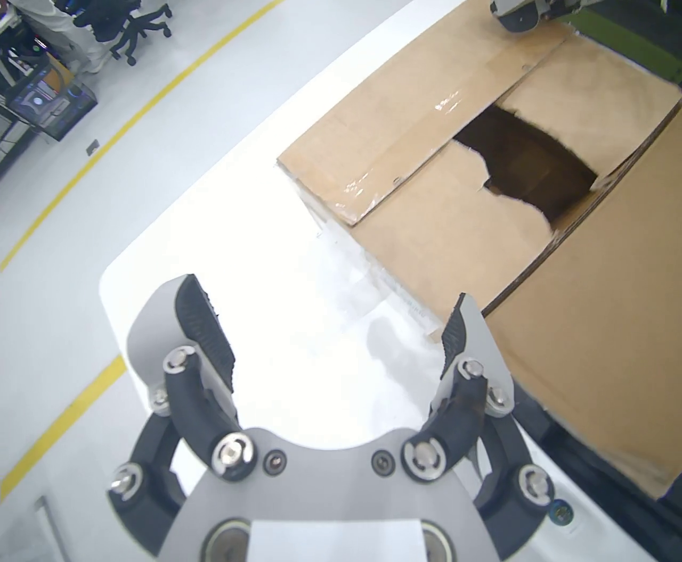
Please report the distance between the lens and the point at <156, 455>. 7 centimeters
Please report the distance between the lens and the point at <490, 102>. 21 centimeters
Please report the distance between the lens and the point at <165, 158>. 146 centimeters
